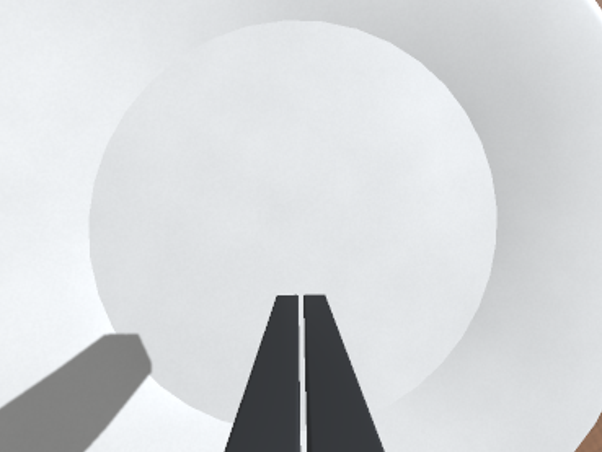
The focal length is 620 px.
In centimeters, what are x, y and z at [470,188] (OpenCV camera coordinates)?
(4.8, -1.1, 17.5)

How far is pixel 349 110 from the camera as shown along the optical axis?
16.6cm

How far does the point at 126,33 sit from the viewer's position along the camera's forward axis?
0.489 feet

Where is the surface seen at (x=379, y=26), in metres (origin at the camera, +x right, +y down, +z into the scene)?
(0.021, -0.053, 0.163)

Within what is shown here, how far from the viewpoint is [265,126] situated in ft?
0.533

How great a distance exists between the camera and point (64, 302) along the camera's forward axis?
0.156 meters

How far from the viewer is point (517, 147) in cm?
17.2

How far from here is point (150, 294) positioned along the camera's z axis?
0.163 m

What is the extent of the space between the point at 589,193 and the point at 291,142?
0.085 metres

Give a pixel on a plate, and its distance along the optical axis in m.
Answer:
(250, 159), 0.163 m

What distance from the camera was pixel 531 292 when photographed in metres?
0.177

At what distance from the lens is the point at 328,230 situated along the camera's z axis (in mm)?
169
